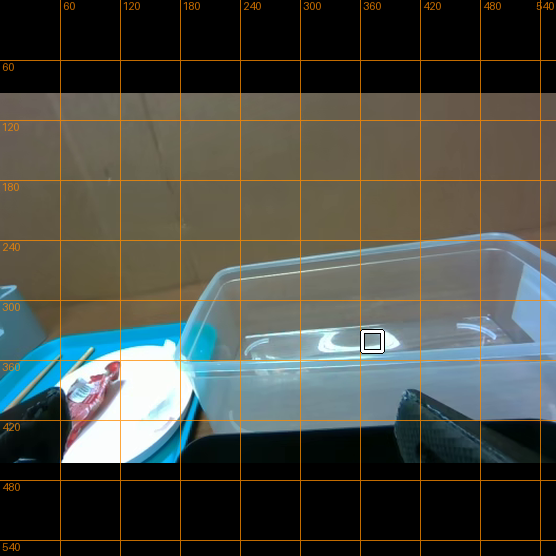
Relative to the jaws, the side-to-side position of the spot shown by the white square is 16 centimeters to the right.
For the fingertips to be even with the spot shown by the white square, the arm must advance 25 centimeters.
